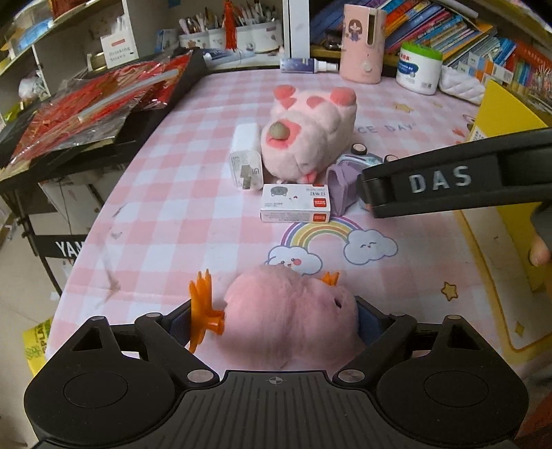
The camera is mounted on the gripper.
Input: Report the vector from the camera to the white charger as three numbers in centimetres, with axes x right, y up, z forward.
Output: (-2.6, 6.4, 21.0)
Input: Using the camera axes x right, y up, z forward, what are the x, y, z coordinates of the pink plush toy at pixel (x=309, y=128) in centimetres?
Output: (2.6, 8.8, 19.4)
